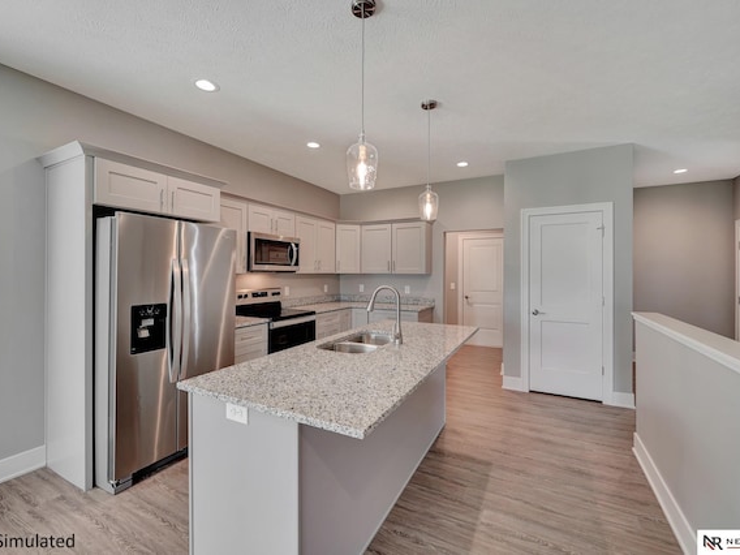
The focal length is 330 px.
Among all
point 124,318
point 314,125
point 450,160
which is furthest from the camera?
point 450,160

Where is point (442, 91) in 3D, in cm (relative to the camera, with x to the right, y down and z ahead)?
(55, -140, 247)

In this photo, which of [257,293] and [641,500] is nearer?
[641,500]

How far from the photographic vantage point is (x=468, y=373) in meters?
4.61

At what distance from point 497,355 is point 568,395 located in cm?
187

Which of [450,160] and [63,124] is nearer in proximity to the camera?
[63,124]

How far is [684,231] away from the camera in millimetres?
4833

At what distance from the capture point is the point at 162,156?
3.15 meters

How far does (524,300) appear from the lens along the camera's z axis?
12.9ft

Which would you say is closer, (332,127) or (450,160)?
(332,127)

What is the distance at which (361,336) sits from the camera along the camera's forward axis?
251 centimetres

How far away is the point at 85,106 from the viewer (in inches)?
104

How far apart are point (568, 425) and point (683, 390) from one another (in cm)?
146

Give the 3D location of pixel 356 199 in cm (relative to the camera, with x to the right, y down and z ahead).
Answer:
(-22, -135, 576)

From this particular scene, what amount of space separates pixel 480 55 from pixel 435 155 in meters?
1.80

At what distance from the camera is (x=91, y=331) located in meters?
2.19

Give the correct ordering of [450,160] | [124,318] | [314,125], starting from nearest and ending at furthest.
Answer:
[124,318]
[314,125]
[450,160]

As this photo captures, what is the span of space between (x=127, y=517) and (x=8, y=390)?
126cm

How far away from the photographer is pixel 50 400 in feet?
7.92

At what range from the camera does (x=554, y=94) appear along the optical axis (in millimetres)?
2479

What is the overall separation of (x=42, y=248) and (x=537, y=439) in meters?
4.11

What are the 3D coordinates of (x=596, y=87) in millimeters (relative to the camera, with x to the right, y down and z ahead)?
(1658, -1385, 2379)

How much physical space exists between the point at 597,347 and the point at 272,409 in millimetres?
3713
